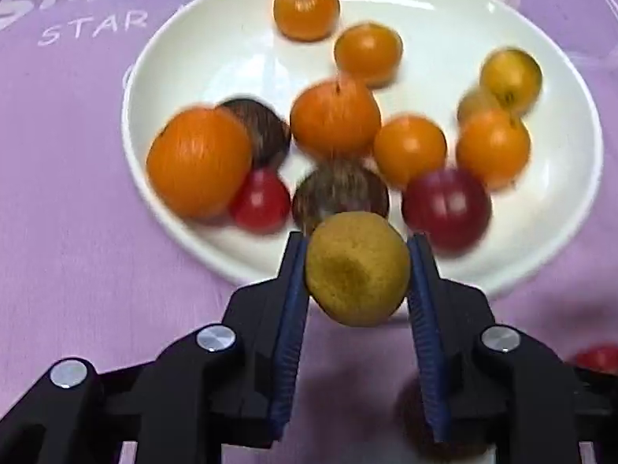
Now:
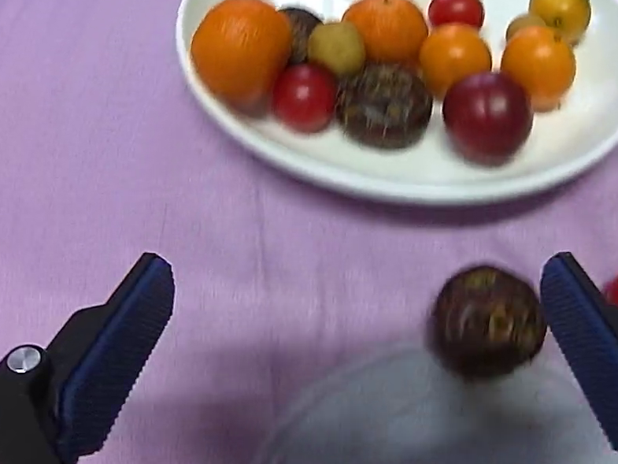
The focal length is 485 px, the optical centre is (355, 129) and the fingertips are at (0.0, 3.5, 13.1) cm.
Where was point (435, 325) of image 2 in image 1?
[406, 419]
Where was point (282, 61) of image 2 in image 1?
[240, 175]
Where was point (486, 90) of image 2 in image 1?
[445, 189]
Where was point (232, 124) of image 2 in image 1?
[193, 242]
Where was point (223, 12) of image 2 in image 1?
[179, 127]
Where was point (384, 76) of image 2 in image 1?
[340, 179]
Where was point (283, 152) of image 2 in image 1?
[246, 272]
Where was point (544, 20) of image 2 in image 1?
[497, 98]
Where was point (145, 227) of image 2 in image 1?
[111, 330]
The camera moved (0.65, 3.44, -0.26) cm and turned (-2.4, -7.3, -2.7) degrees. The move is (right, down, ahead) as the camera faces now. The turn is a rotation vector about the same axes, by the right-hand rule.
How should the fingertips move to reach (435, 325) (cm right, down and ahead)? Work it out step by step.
Same point in image 1: (406, 419)
Lens distortion: too large to triangulate
Depth ~ 15.4 cm
Right of the camera ~ 2.7 cm
Down from the camera ~ 6.7 cm
From the fingertips = (right, down, depth) - fingertips = (2.7, 6.7, 15.4) - (0.0, 3.5, 13.1) = (2.7, 3.2, 2.3) cm
Between the fingers? no
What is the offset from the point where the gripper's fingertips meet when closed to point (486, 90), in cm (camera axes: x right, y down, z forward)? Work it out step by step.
Same point in image 1: (445, 189)
Lens distortion: small
With the camera's turn undone = (445, 189) rotated by (2.4, 7.3, 2.7) degrees = (508, 176)
Parallax in y = 176 - 90 = 86 px
Pixels from centre = 176 - 129 = 47 px
Depth = (focal length * move down - pixels from centre * move ahead) / parallax = (485 * 3.44 - 47 * (-0.26)) / 86 = (1668.4 - (-12.22)) / 86 = 1680.62 / 86 = 19.5 cm
Right of the camera = (x - centre x) * depth / focal length = (486 - 355) * 19.5 / 485 = 5.3 cm
Down from the camera = (y - centre y) * depth / focal length = (90 - 129) * 19.5 / 485 = -1.6 cm
From the fingertips = (right, down, depth) - fingertips = (5.3, -1.6, 19.5) - (0.0, 3.5, 13.1) = (5.3, -5.1, 6.4) cm
Between the fingers? no
